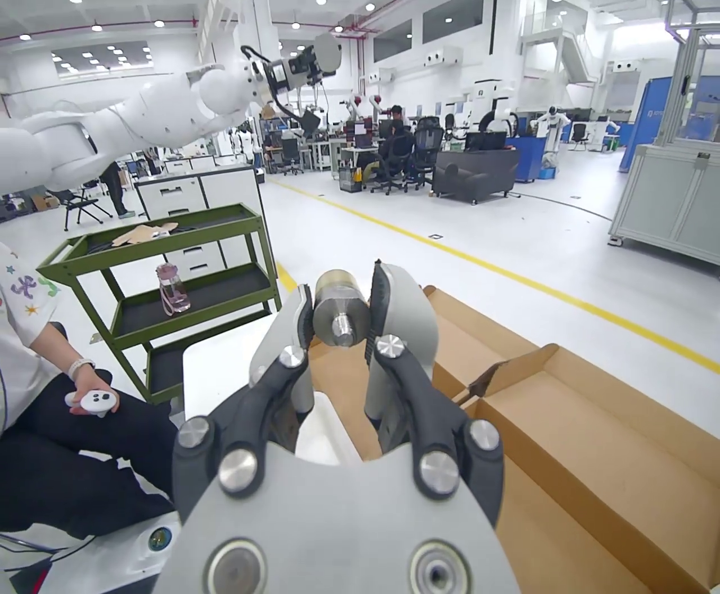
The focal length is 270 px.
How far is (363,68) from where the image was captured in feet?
20.485

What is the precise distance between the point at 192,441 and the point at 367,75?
25.820 ft

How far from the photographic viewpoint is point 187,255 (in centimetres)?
185.9

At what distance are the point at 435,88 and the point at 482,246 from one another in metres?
5.267

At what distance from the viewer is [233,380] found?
0.584 metres

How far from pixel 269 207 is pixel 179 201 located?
8.312 feet

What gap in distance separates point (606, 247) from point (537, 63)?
4.567 meters

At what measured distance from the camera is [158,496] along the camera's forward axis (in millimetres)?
631

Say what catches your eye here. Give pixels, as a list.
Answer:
- metal cylinder (337, 315)

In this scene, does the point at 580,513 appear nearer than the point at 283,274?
Yes

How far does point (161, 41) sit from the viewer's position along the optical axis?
541.1 cm

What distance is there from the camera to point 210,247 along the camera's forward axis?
6.169ft

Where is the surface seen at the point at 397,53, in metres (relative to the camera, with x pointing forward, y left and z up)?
(6.028, -1.160, 5.373)

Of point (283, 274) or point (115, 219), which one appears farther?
point (115, 219)

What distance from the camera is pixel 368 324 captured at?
0.115 meters

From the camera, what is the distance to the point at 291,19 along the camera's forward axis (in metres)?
5.597

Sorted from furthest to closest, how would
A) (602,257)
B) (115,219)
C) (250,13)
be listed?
(250,13) > (115,219) > (602,257)

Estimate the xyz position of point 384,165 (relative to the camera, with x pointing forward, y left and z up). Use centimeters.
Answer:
(415.0, -54.7, 182.8)
